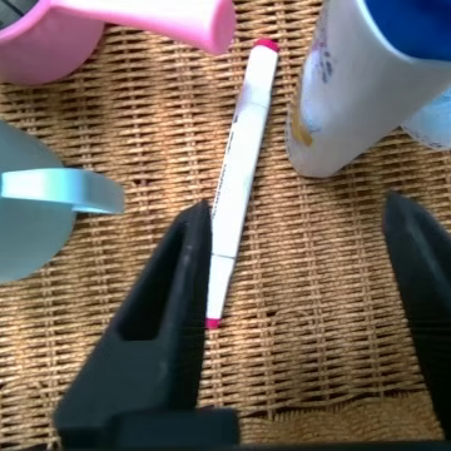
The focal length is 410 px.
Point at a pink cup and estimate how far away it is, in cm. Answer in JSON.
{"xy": [46, 30], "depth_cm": 17.5}
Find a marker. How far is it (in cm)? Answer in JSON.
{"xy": [236, 176], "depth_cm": 21.8}
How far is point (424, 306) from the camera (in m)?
0.093
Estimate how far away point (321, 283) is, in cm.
22.4
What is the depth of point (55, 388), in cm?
21.1
